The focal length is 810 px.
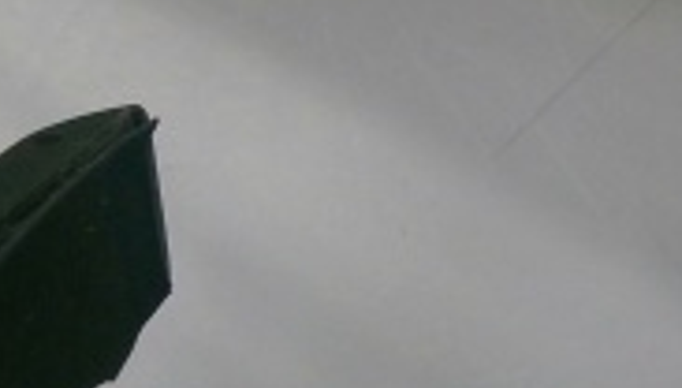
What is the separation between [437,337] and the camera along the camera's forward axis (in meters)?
0.152

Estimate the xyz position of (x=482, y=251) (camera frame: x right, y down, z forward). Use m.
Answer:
(0.029, 0.012, 0.164)

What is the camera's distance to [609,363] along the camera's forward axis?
5.62 inches

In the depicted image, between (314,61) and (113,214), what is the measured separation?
0.448 ft

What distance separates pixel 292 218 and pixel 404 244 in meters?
0.025

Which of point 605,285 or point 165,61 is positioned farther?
point 165,61

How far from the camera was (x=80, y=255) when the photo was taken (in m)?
0.078

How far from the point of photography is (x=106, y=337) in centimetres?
8.2

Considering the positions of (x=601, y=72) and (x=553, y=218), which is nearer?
(x=553, y=218)

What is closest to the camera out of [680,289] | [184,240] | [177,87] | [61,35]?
[680,289]

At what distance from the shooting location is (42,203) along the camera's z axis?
75 millimetres

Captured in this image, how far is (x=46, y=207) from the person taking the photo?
74mm

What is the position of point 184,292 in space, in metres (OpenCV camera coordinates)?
(-0.029, 0.019, 0.169)

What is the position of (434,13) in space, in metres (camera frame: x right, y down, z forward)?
(0.026, -0.050, 0.221)

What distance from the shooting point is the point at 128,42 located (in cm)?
22.8

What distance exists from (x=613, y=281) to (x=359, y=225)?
5.4 centimetres

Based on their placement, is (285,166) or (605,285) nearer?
(605,285)

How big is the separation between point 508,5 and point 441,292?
0.098 meters

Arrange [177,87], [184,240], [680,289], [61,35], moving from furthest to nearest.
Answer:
[61,35] > [177,87] > [184,240] > [680,289]

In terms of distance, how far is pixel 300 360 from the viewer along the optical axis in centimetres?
15.4

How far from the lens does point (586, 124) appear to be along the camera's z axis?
0.184 m

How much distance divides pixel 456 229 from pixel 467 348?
0.028 metres

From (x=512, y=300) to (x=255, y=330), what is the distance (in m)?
0.049
